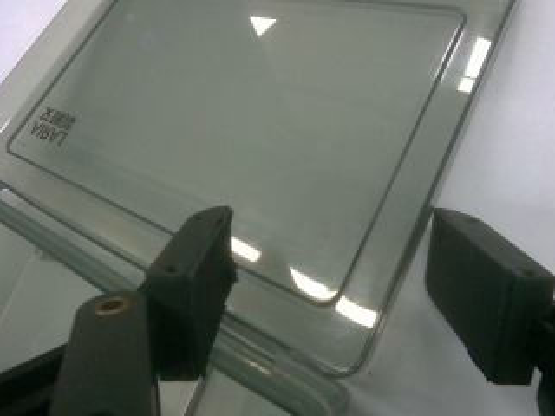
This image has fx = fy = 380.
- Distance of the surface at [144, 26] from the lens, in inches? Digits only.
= 7.6
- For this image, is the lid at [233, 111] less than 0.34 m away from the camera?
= Yes
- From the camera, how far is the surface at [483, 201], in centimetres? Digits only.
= 11.0
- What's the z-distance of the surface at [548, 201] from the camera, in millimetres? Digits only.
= 103
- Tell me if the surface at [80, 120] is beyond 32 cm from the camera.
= No
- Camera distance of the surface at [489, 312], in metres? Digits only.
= 0.068
